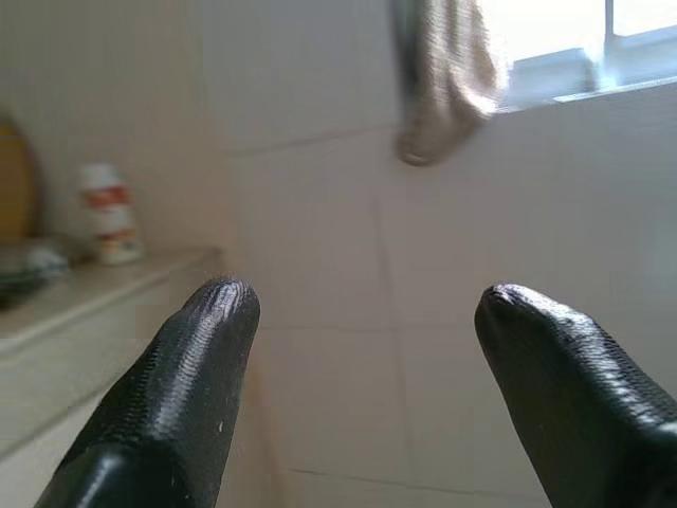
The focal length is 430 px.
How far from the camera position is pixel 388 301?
0.540 metres

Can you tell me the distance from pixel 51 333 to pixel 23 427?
7.6cm

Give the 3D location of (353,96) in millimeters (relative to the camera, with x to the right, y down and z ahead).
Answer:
(14, -173, 479)

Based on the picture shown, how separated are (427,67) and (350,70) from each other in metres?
0.092

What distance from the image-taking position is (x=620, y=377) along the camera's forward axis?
62 mm

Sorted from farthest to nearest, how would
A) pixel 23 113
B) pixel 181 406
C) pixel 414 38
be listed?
pixel 23 113 → pixel 414 38 → pixel 181 406

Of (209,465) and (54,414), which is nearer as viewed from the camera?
(209,465)

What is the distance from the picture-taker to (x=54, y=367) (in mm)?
377

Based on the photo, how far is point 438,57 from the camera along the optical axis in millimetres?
427

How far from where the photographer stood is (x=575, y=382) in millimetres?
65

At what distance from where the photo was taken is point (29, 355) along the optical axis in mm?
359

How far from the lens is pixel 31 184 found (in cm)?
81.1

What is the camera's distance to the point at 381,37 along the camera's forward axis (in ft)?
1.489

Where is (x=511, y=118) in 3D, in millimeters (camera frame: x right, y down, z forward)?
(168, -132, 422)

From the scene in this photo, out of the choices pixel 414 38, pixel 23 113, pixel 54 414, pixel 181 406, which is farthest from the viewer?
pixel 23 113

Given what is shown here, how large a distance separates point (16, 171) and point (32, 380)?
620 mm

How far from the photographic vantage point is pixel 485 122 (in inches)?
17.10

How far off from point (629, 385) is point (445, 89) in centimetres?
41.9

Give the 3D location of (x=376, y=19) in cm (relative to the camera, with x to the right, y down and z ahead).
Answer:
(3.7, -24.6, 45.3)

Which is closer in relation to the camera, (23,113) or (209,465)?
(209,465)

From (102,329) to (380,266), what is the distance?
30.9 centimetres

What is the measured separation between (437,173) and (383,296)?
0.169m

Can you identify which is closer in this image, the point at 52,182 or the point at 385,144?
the point at 385,144
